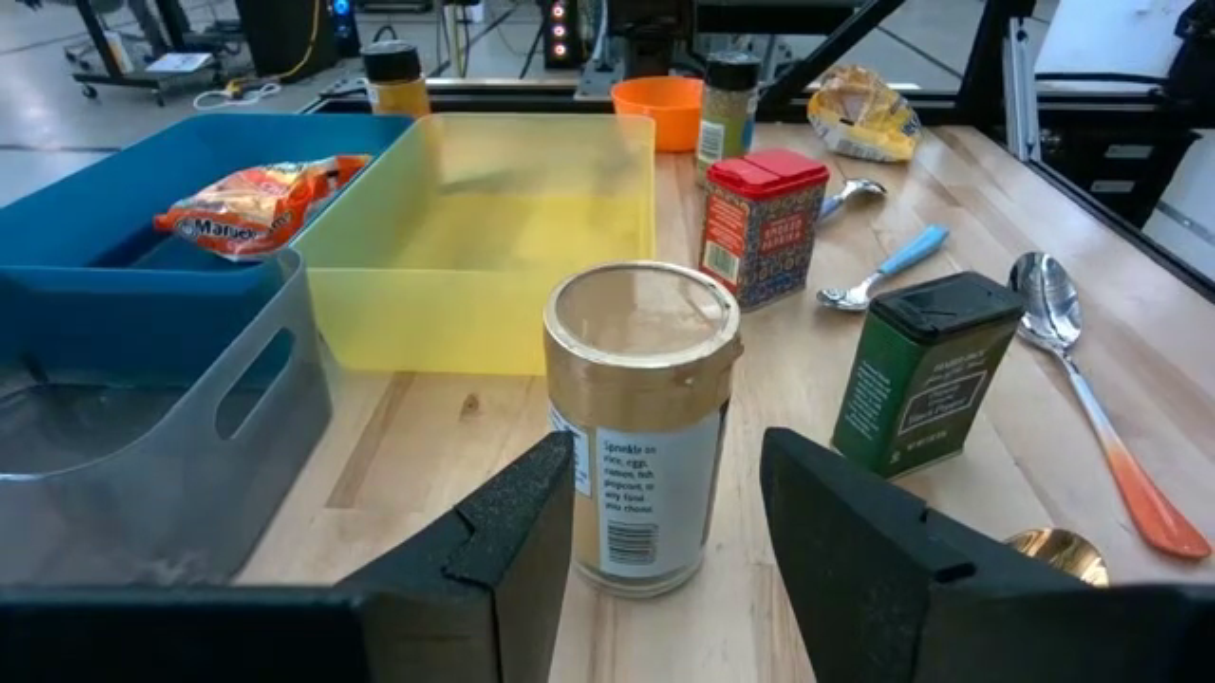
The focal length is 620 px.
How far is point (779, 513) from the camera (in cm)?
9.5
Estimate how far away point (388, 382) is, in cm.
32.8
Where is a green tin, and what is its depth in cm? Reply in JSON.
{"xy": [938, 331], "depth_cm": 22.5}
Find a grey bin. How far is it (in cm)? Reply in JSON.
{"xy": [149, 465], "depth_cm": 18.5}
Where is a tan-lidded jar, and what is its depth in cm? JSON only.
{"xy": [642, 344], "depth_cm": 17.4}
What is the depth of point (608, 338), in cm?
17.6
